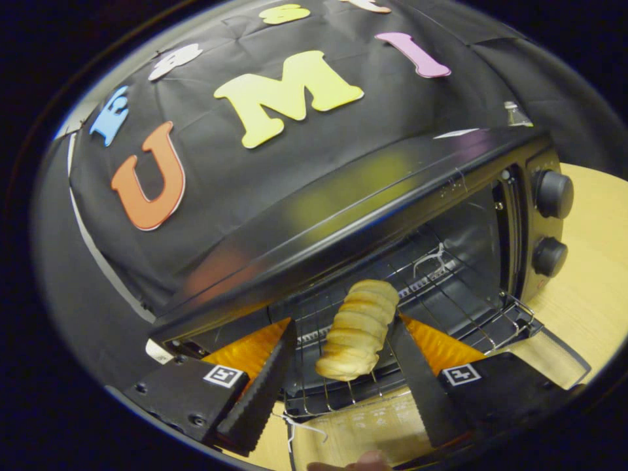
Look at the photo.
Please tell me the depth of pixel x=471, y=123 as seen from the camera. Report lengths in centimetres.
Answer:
45 cm.
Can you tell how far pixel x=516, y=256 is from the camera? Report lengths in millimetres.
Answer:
94 mm.
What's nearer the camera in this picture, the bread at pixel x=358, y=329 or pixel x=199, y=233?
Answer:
The bread at pixel x=358, y=329.
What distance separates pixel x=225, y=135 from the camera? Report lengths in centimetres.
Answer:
45 cm.
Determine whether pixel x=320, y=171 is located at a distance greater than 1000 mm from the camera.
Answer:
Nope.
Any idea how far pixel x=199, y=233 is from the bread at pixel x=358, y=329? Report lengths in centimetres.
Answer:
51 cm.
